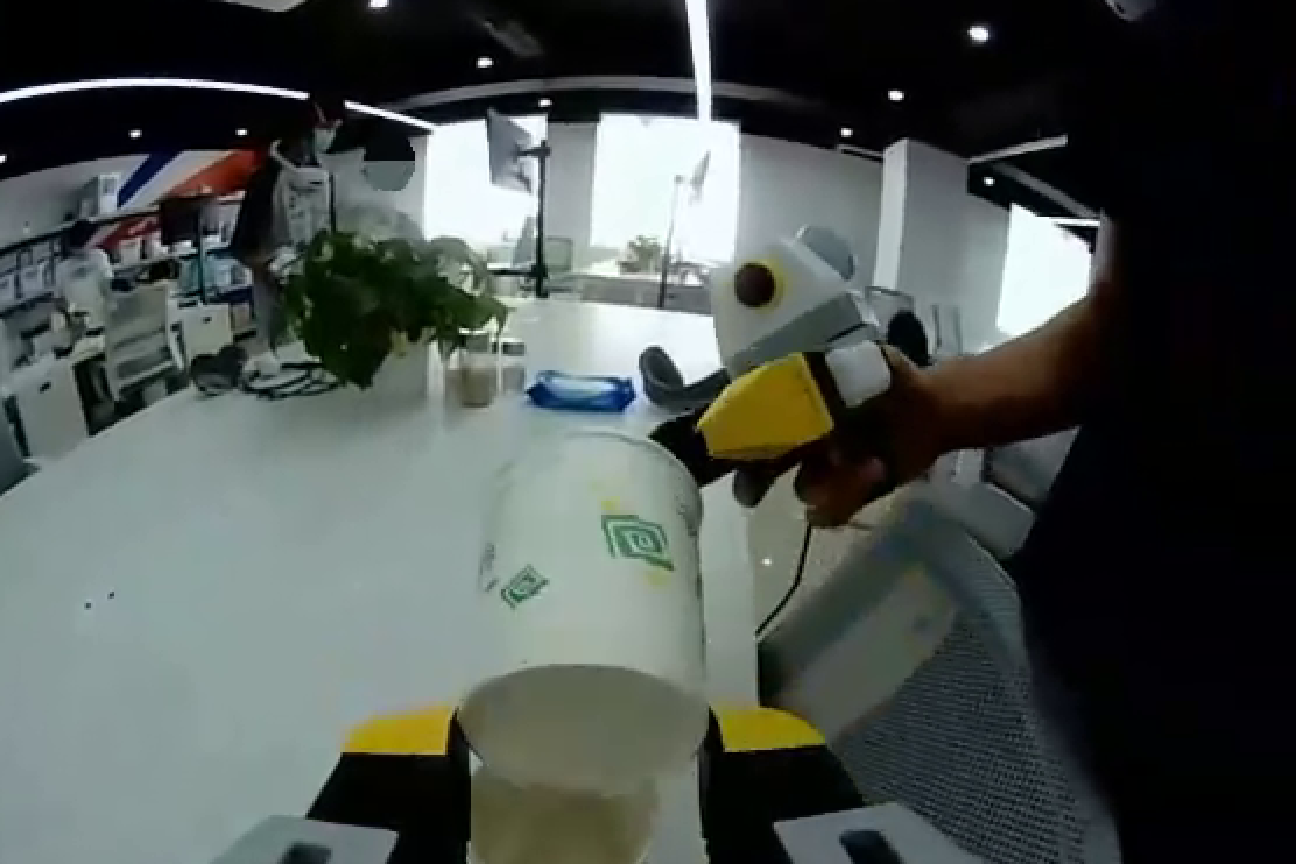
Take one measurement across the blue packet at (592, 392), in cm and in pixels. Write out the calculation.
Real size ≈ 17.6 cm
Opposite edges: (530, 388), (635, 395)
Size in pixels = √((635 - 530)² + (395 - 388)²) = 105 px
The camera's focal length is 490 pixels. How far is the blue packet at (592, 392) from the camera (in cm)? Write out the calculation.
Distance = focal length · real size / size in pixels = 490 · 17.6 / 105 = 82.1 cm
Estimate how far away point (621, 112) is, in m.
4.580
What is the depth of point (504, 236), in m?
5.022
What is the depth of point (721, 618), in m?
0.398
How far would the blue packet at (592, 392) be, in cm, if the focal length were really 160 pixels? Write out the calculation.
Distance = focal length · real size / size in pixels = 160 · 17.6 / 105 = 26.8 cm
